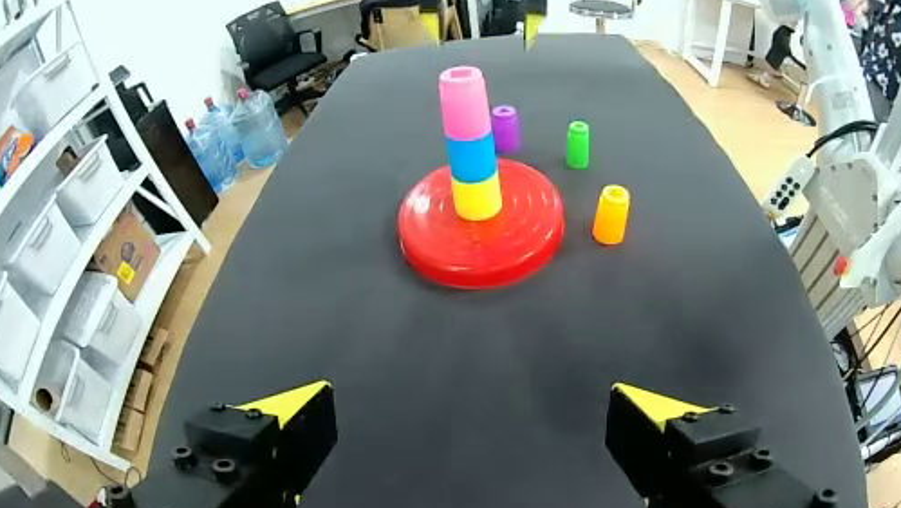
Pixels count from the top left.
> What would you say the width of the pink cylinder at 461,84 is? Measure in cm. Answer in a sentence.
The pink cylinder at 461,84 is approximately 3.6 centimeters in width.
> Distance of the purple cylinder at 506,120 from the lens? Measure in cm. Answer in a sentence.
In this image, the depth of the purple cylinder at 506,120 is roughly 45.5 centimeters.
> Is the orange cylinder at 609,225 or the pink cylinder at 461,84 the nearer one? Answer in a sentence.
Comparing the orange cylinder at 609,225 with the pink cylinder at 461,84, the nearer to the camera is the pink cylinder.
